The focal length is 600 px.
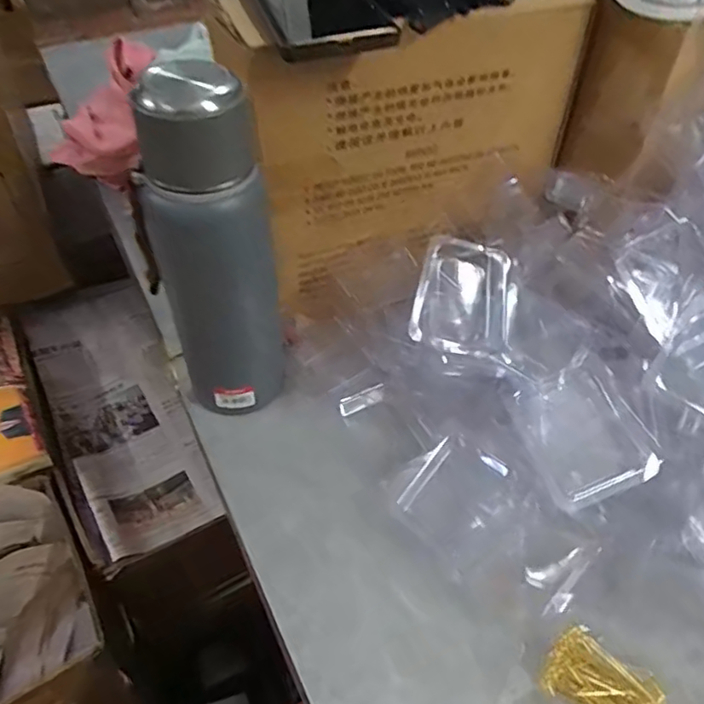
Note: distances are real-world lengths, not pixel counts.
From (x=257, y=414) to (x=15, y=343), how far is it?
66.4 centimetres

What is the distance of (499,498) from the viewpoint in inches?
18.31

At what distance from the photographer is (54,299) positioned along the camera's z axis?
110.7 cm

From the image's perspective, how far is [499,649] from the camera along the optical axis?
408 mm

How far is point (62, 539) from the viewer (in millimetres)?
859

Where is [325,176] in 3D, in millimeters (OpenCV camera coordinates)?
(-22, -142, 484)

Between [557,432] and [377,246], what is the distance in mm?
229

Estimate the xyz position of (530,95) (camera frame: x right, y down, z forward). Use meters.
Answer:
(0.150, -0.215, 0.503)

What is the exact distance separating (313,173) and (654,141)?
28.5cm

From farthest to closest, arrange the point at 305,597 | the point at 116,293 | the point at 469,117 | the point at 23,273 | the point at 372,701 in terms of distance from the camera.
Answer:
the point at 116,293 > the point at 23,273 > the point at 469,117 > the point at 305,597 > the point at 372,701

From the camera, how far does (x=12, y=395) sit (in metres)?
0.891

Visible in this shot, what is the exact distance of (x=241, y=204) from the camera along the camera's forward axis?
1.262 feet

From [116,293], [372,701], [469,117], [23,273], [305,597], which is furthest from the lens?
[116,293]

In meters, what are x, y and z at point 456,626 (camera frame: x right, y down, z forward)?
(0.073, 0.192, 0.420)

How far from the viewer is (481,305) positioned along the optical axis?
1.625ft

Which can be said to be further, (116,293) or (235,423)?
(116,293)

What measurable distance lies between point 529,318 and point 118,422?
2.365 ft

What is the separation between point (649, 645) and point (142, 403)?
79.6 centimetres

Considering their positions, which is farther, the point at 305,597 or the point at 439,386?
the point at 439,386

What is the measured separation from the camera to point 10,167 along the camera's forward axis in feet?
3.279

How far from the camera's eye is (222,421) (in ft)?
1.717

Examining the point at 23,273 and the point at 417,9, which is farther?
the point at 23,273

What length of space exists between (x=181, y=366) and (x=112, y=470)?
0.421 m
